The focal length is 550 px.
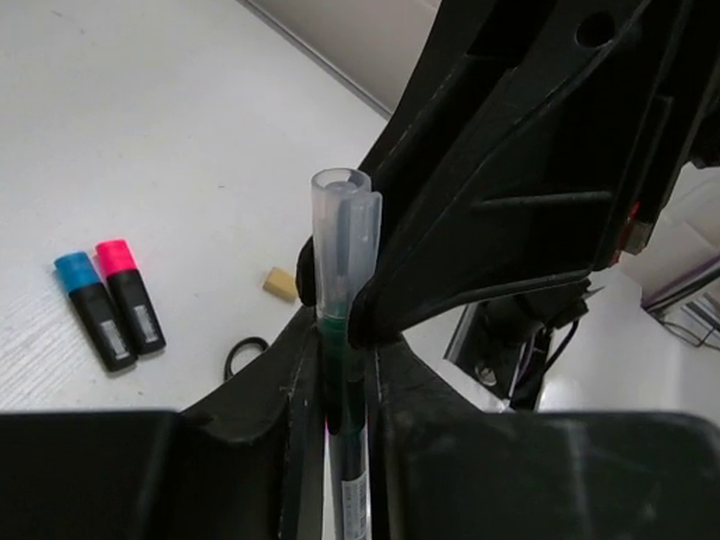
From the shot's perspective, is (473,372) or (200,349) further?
(473,372)

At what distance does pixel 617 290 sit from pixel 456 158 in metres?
0.838

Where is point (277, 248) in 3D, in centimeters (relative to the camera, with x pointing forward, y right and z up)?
(57.7, -8.6, 2.3)

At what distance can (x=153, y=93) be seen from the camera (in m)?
0.614

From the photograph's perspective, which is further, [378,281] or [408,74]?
[408,74]

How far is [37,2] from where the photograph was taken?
0.606 meters

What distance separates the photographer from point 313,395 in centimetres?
8.6

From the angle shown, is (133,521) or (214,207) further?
(214,207)

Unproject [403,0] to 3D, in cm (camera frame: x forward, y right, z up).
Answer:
(76.9, 6.2, 38.5)

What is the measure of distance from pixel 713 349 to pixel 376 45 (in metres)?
0.746

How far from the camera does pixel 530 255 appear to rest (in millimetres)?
144

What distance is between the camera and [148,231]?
513 mm

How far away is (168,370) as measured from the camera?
0.451 metres

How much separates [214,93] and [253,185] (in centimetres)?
14.5

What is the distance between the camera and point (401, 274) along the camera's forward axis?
11.0 cm

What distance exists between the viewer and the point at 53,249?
1.511ft

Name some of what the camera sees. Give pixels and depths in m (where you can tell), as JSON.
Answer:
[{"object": "clear cap", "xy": [343, 213]}, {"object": "pink-capped black highlighter", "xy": [129, 291], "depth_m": 0.454}, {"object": "blue-capped black highlighter", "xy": [91, 307], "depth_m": 0.435}, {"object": "tan eraser", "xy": [281, 283], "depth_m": 0.540}]

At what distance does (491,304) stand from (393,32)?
43.5 cm
